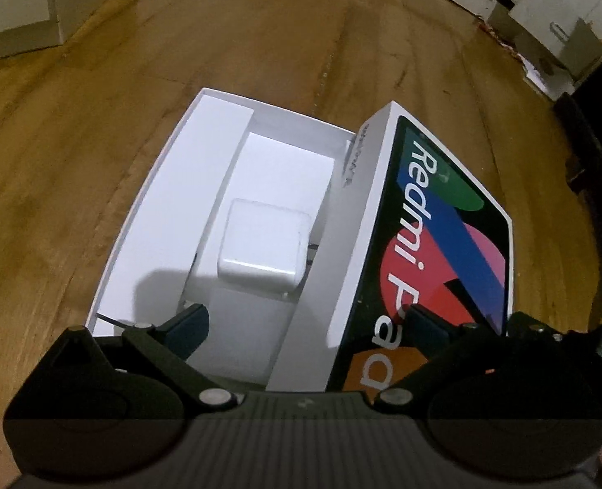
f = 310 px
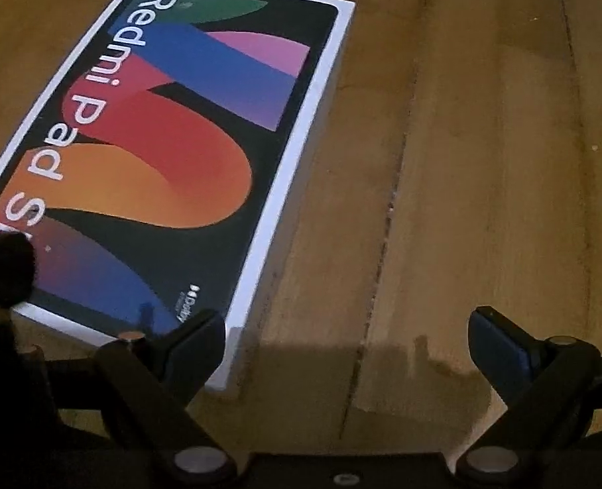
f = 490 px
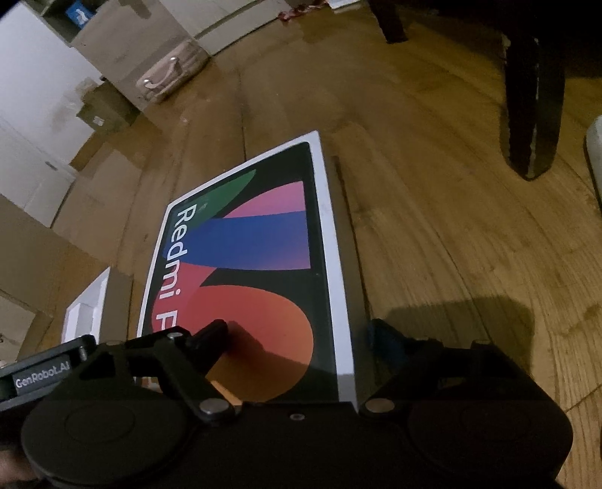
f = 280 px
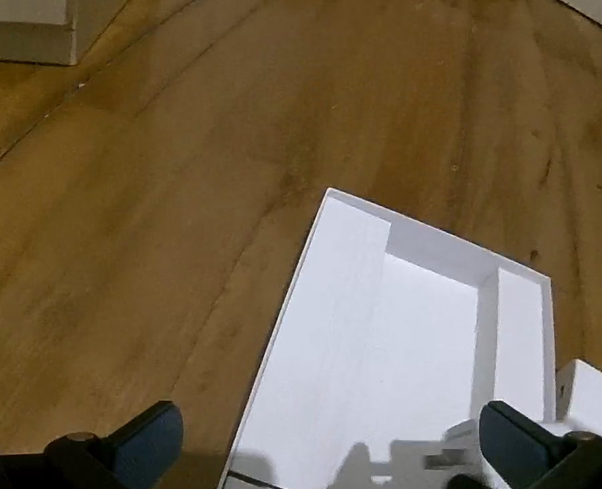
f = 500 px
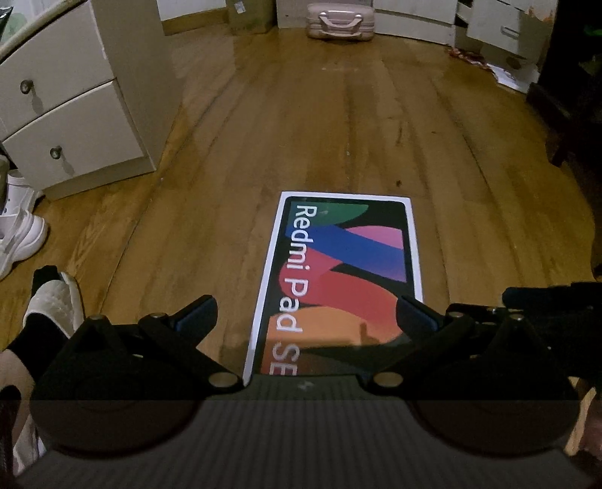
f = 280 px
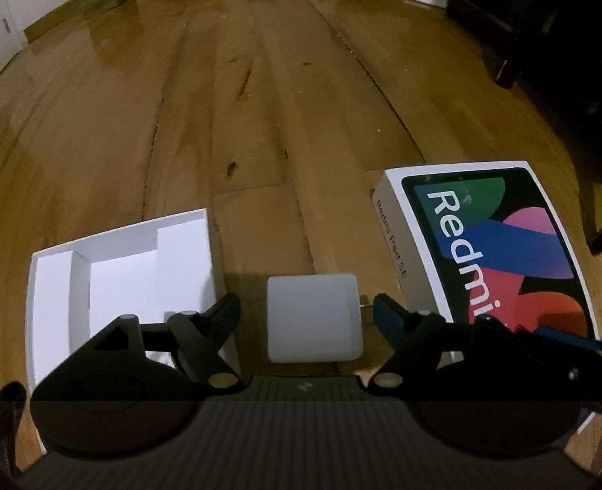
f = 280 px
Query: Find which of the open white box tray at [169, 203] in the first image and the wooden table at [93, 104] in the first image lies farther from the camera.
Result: wooden table
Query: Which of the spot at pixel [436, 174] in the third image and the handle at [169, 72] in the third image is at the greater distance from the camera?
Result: handle at [169, 72] in the third image
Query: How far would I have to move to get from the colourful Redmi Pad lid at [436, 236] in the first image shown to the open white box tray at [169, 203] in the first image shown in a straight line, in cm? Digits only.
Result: 17.2
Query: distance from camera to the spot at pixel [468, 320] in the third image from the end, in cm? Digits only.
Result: 32.7
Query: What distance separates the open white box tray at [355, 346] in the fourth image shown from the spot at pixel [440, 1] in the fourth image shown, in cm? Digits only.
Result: 69.7
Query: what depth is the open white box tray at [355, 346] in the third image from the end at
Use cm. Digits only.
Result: 26.1
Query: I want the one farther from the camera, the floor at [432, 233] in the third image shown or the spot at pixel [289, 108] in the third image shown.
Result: spot at pixel [289, 108] in the third image shown
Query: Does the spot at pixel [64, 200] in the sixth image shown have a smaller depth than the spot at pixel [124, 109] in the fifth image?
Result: Yes.
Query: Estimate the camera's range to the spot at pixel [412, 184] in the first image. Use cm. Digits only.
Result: 18.4
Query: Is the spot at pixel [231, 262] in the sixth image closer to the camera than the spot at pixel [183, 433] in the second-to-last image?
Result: No.
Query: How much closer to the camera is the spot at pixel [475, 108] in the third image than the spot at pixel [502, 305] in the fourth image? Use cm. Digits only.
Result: 11.2
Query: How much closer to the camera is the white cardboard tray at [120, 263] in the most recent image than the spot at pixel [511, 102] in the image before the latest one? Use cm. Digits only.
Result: 47.7
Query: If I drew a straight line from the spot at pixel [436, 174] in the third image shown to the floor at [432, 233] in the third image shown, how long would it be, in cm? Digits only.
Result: 5.4
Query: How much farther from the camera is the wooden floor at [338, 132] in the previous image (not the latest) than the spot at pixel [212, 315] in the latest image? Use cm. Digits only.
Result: 40.9
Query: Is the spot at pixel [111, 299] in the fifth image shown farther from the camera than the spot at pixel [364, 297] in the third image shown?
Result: Yes.
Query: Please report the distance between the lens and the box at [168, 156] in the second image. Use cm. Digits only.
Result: 25.6
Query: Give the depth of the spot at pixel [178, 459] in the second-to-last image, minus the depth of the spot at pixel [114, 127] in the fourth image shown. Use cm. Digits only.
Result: -33.4
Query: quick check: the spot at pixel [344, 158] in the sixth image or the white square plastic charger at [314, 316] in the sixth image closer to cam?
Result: white square plastic charger at [314, 316] in the sixth image
